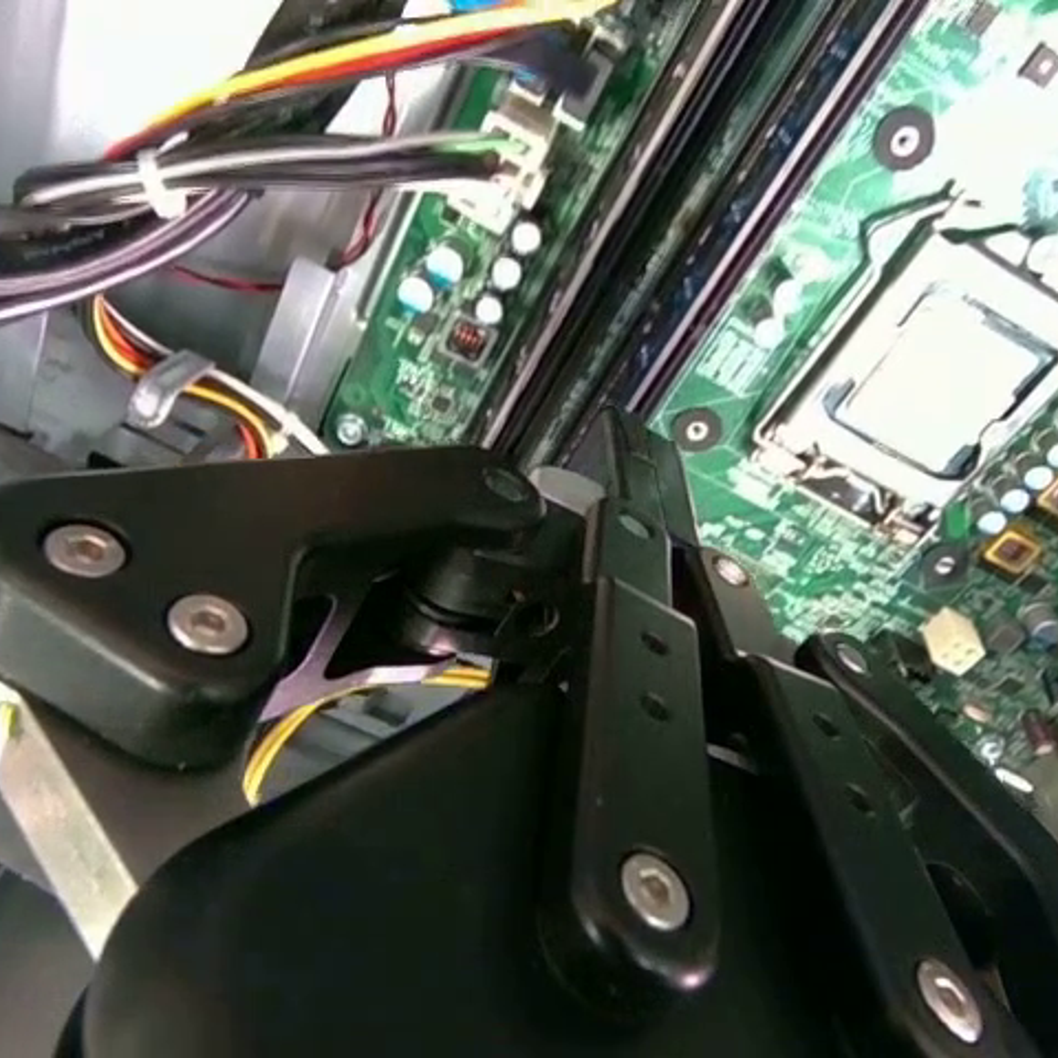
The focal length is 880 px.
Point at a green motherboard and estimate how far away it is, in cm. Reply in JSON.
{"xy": [966, 417], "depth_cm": 19.7}
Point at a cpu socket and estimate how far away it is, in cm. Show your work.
Location: (951, 342)
Edge pixels: (854, 515), (1015, 234)
Apparent size = √((1015 − 854)² + (515 − 234)²) = 324 px
Actual size ≈ 7.2 cm
Depth = focal length × actual size ÷ apparent size = 880 × 7.2 ÷ 324 = 19.6 cm
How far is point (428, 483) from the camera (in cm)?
11.1
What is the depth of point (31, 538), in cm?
7.4
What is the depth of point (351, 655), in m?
0.109
